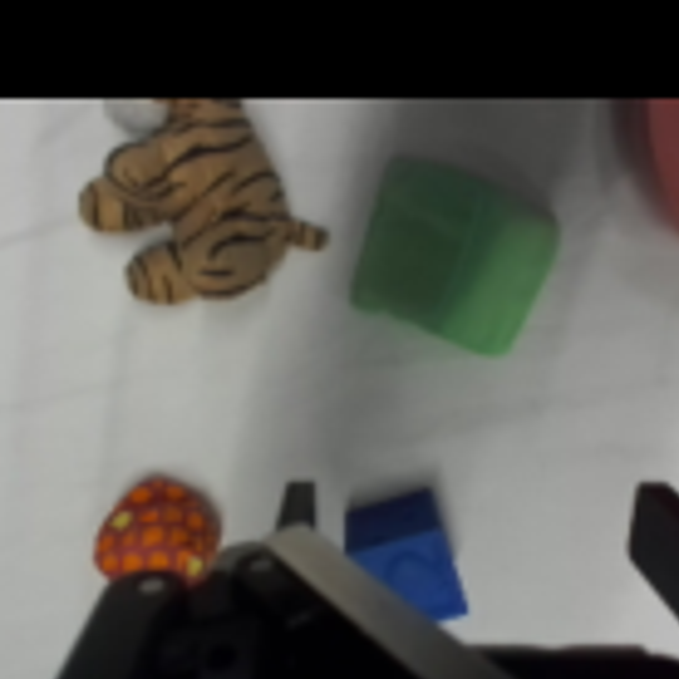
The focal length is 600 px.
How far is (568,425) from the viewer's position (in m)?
0.349

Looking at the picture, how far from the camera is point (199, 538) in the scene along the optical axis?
325 mm

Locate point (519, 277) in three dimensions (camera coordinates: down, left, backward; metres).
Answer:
(-0.031, -0.091, -0.307)

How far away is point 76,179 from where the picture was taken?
0.331 m

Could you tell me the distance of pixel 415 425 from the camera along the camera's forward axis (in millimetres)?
351

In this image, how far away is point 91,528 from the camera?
0.364 m

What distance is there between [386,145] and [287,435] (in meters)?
0.170

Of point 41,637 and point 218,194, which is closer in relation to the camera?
point 218,194

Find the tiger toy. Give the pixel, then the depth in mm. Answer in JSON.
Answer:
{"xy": [199, 204], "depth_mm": 279}

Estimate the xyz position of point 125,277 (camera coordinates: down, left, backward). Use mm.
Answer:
(-31, 111, -320)

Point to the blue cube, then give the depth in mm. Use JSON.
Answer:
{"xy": [405, 553], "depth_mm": 311}

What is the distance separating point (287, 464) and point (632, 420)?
20.9 cm

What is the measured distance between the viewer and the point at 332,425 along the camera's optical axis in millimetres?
351

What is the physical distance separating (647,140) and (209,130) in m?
0.193

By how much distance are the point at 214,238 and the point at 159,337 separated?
101mm

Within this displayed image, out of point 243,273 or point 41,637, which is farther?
point 41,637

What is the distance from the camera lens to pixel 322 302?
1.115 feet

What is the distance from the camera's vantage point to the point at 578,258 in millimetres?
333

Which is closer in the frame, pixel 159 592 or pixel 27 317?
pixel 159 592
